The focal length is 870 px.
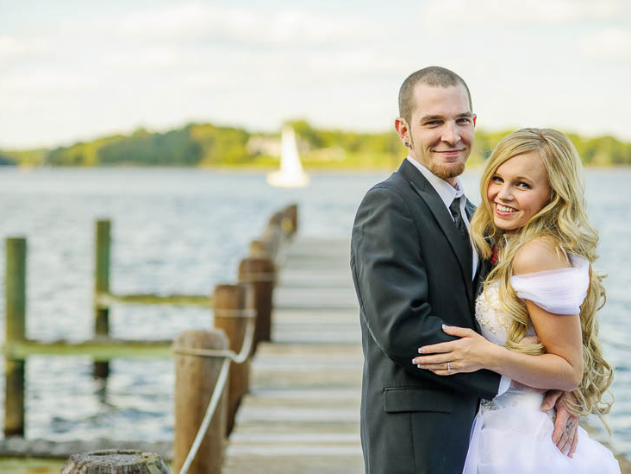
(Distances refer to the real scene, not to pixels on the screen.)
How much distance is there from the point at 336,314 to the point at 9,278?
3.91 meters

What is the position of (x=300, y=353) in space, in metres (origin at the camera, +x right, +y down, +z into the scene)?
(-0.15, 1.14, 8.45)

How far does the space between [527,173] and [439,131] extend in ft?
1.04

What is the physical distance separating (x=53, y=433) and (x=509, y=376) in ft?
31.5

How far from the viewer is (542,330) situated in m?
2.74

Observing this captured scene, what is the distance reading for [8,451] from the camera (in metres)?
6.83

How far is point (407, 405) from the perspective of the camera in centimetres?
271

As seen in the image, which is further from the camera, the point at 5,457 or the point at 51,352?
the point at 51,352

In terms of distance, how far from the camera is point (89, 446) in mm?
6663

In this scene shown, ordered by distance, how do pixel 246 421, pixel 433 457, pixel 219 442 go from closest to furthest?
1. pixel 433 457
2. pixel 219 442
3. pixel 246 421

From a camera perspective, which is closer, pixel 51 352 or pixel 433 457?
pixel 433 457

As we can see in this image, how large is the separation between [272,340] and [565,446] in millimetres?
6567

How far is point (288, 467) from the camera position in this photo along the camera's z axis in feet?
17.9

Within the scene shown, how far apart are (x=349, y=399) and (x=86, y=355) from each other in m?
3.15

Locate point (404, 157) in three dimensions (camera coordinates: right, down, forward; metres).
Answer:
(0.31, -0.28, 3.05)

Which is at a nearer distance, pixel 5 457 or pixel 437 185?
pixel 437 185

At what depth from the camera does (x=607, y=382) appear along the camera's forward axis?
294cm

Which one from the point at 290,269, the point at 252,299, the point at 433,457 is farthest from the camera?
the point at 290,269

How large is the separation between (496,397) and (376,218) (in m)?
0.72

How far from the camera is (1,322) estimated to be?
18.5 m

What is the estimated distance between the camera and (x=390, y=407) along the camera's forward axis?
2732mm

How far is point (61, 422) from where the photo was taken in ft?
38.3

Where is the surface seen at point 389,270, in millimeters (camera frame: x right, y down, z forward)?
(225, 103, 2643)
